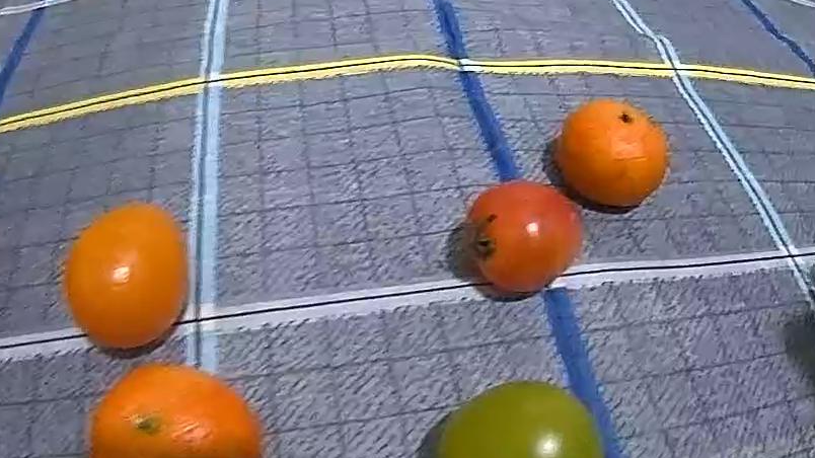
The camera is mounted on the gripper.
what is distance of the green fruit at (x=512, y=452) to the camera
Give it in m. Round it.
Roughly 0.12 m from the viewpoint.
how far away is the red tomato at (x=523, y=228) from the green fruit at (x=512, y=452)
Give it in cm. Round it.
It's about 7 cm.
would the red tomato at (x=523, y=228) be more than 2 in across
No
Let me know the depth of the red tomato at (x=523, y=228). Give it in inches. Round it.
Somewhere near 6 in.
